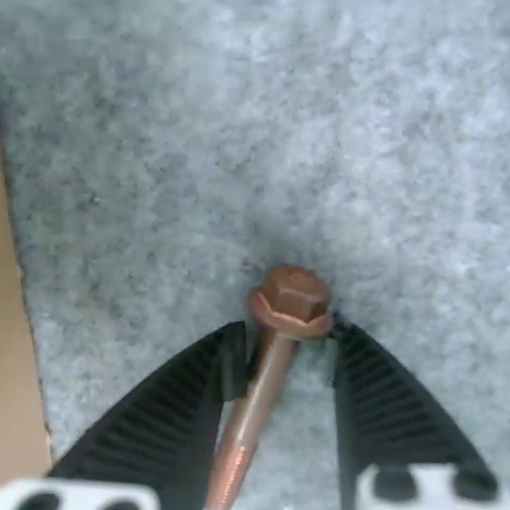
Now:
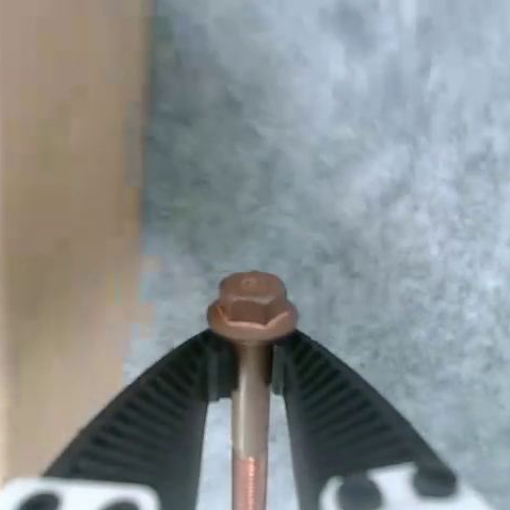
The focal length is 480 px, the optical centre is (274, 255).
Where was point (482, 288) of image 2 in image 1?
[452, 275]
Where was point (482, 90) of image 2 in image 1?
[407, 26]
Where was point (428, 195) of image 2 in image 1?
[364, 175]
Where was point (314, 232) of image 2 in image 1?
[236, 242]
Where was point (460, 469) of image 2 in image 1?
hidden
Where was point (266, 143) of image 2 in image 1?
[152, 144]
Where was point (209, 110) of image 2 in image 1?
[73, 115]
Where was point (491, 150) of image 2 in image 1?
[432, 103]
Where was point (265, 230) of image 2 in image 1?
[177, 251]
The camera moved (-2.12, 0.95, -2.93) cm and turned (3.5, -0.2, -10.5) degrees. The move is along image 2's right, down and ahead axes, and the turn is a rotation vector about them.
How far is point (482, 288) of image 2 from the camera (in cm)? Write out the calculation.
In image 1: (452, 275)
Lens distortion: small
Corrected for the turn = (452, 275) rotated by (-3.5, 0.2, 10.5) degrees = (446, 337)
Disparity in y = 337 − 288 = 49 px
Pixels from centre = 337 − 255 = 82 px
Depth = (focal length × move down − pixels from centre × move ahead) ÷ disparity = (480 × 0.95 − 82 × (-2.93)) ÷ 49 = (456 − (-240.26)) ÷ 49 = 696.26 ÷ 49 = 14.2 cm
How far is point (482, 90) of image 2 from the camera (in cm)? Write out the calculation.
In image 1: (407, 26)
Lens distortion: small
Corrected for the turn = (407, 26) rotated by (-3.5, 0.2, 10.5) degrees = (441, 88)
Disparity in x = 441 − 482 = -41 px
Pixels from centre = 441 − 274 = 167 px
Depth = (focal length × move right − pixels from centre × move ahead) ÷ disparity = (480 × (-2.12) − 167 × (-2.93)) ÷ (-41) = (-1017.6 − (-489.31)) ÷ (-41) = -528.29 ÷ (-41) = 12.9 cm
